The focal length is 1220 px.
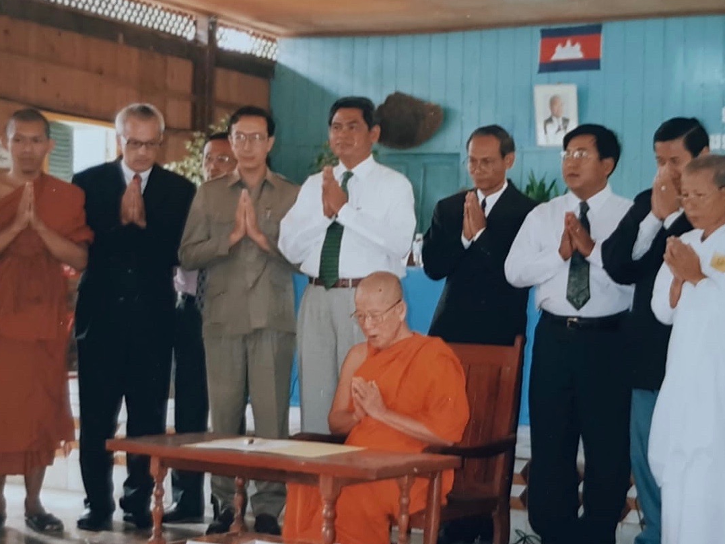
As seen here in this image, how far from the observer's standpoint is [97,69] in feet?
36.6

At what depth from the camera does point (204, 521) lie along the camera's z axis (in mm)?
5257

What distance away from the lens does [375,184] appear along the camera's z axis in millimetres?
4677

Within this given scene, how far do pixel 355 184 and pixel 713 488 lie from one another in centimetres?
180

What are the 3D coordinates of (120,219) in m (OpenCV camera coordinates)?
(-0.99, -0.22, 5.06)

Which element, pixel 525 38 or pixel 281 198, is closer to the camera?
pixel 281 198

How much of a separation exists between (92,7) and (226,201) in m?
6.75

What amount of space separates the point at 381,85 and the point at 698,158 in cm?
915

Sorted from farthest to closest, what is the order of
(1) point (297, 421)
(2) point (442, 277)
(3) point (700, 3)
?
1. (3) point (700, 3)
2. (1) point (297, 421)
3. (2) point (442, 277)

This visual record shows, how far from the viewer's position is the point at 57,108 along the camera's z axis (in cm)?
1069

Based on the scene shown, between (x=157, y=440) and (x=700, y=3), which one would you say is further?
(x=700, y=3)

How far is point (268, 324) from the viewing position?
15.7ft

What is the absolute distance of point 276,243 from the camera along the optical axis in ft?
15.8

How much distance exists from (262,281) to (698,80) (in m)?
7.47

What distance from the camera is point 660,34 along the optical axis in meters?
11.4

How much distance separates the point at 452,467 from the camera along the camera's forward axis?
12.6 ft

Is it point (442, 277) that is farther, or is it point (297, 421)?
point (297, 421)

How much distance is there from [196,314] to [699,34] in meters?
7.43

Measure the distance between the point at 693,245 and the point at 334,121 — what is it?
1527 millimetres

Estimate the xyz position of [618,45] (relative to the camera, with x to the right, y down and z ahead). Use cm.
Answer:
(243, -215, 1155)

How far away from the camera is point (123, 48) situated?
37.5 ft

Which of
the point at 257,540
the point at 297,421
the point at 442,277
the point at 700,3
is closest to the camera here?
the point at 257,540

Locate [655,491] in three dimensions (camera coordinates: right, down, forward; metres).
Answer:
(1.02, 0.76, 4.19)
